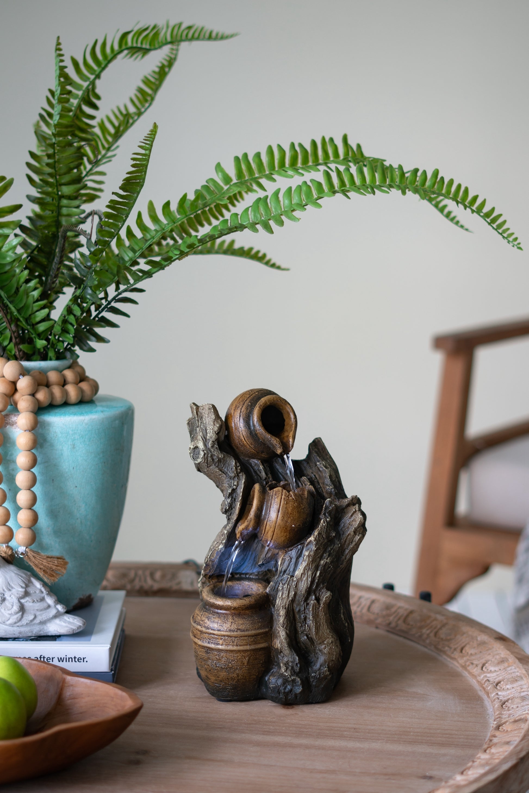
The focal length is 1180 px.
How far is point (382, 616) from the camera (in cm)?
125.7
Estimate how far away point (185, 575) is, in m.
1.362
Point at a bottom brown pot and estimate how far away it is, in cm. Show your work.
Location: (232, 637)
Opposite edges: (229, 699), (235, 580)
Apparent span = sqrt((235 - 229)^2 + (699 - 580)^2) = 119 px
Physical span ≈ 10.2 cm
Distance from the camera = focal length * physical span / apparent span = 1180 * 10.2 / 119 = 101.1 cm
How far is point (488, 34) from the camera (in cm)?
261.6
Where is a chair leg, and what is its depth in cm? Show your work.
Location: (444, 476)
Opposite edges: (432, 598), (458, 353)
Apparent span = sqrt((458 - 432)^2 + (598 - 353)^2) = 246 px
Physical span ≈ 42.7 cm
Distance from the camera = focal length * physical span / apparent span = 1180 * 42.7 / 246 = 204.8 cm
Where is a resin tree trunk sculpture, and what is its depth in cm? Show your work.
Location: (283, 565)
Opposite edges: (247, 392), (312, 701)
Apparent span = sqrt((312 - 247)^2 + (701 - 392)^2) = 316 px
Physical span ≈ 27.8 cm
Distance from the camera = focal length * physical span / apparent span = 1180 * 27.8 / 316 = 103.8 cm
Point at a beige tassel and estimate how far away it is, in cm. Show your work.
Location: (45, 564)
Opposite edges: (18, 549), (63, 573)
Apparent span = sqrt((63 - 18)^2 + (573 - 549)^2) = 51 px
Physical span ≈ 4.6 cm
Distance from the camera = focal length * physical span / apparent span = 1180 * 4.6 / 51 = 106.4 cm
